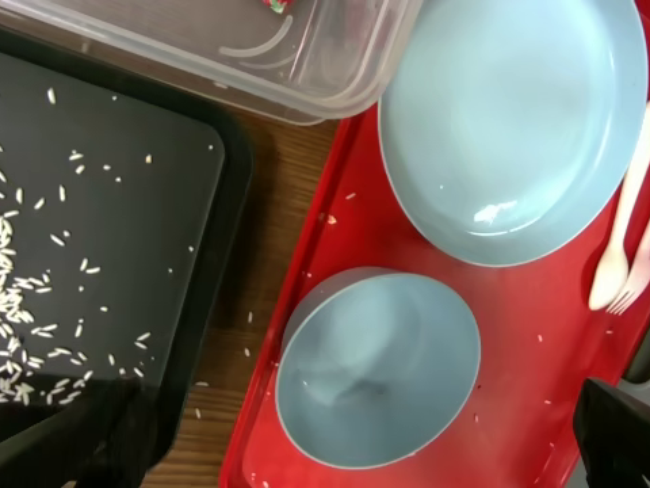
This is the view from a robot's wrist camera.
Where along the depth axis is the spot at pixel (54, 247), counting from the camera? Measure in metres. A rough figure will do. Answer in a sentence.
The estimated depth of the spot at pixel (54, 247) from the camera is 0.22m.
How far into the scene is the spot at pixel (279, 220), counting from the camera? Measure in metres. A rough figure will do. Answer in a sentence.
The z-distance from the camera to the spot at pixel (279, 220) is 0.25m.
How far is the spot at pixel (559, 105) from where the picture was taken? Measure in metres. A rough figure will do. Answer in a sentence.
The depth of the spot at pixel (559, 105) is 0.27m.
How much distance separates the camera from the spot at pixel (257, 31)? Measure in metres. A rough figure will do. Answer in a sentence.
The camera is separated from the spot at pixel (257, 31) by 0.21m.
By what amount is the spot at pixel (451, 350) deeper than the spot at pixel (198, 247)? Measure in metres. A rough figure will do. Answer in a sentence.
The depth gap between the spot at pixel (198, 247) and the farther spot at pixel (451, 350) is 0.04m.
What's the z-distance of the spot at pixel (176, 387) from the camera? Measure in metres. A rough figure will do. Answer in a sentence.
The camera is separated from the spot at pixel (176, 387) by 0.25m.
